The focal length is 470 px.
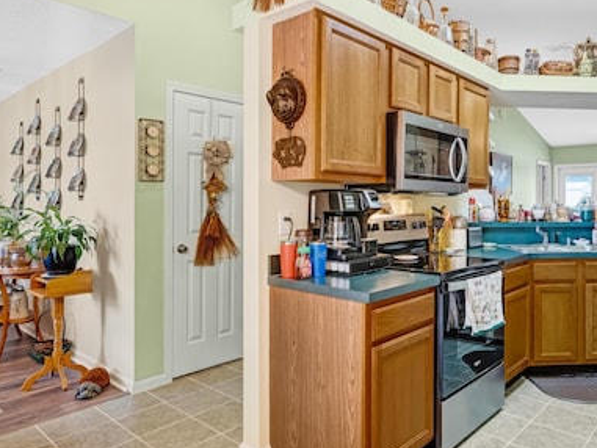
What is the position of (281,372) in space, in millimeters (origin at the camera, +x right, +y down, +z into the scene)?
(-69, 712, 2300)

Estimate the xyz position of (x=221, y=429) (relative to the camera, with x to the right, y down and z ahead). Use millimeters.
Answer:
(-415, 1165, 2760)

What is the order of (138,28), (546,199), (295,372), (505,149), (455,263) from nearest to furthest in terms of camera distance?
(295,372)
(455,263)
(138,28)
(505,149)
(546,199)

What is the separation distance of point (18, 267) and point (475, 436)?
344cm

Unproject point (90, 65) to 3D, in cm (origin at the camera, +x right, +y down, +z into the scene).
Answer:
(-160, -125, 389)

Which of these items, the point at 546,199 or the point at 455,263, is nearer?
the point at 455,263

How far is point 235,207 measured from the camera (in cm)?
391

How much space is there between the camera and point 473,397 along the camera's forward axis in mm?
2501

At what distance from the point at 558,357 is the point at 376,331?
6.95 feet

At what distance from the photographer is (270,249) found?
237cm

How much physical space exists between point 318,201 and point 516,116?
6294 mm

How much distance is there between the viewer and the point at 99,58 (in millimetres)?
3741

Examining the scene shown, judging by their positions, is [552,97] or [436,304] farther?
[552,97]

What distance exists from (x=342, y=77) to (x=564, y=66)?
7.42 ft

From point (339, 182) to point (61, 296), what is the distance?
220 centimetres

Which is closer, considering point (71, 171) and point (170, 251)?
point (170, 251)

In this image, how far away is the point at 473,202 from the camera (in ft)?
13.1

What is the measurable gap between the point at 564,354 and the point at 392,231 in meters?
1.69

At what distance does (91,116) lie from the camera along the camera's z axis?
152 inches

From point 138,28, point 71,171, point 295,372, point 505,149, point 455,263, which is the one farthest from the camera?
point 505,149

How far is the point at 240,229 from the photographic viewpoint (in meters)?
3.94

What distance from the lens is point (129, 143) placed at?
3376mm

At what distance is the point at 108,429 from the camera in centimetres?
285
